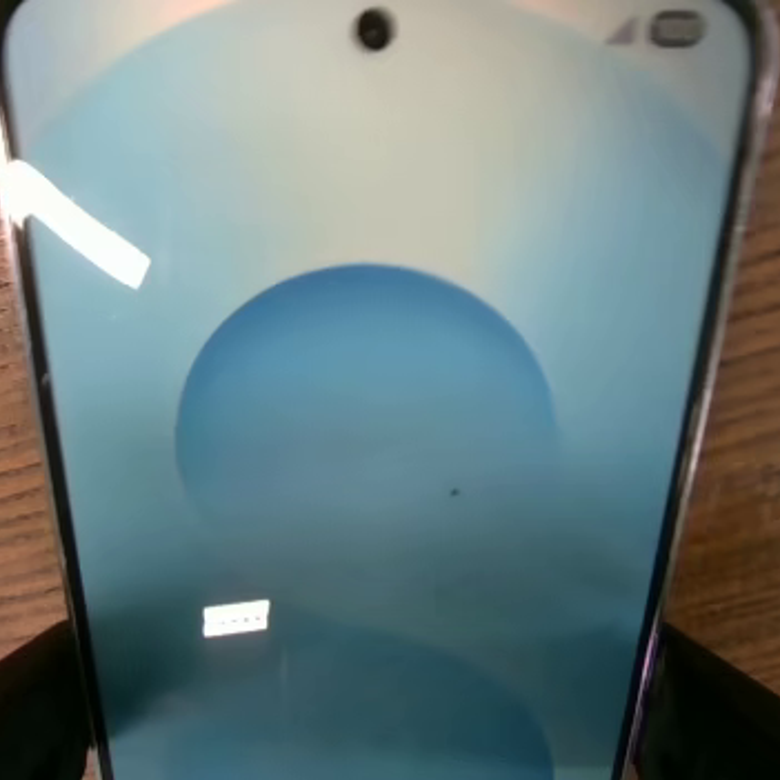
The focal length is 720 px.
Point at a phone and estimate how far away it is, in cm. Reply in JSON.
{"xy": [376, 207], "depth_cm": 6.7}
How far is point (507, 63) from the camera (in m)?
0.06
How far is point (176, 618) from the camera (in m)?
0.08
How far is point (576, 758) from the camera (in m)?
0.09
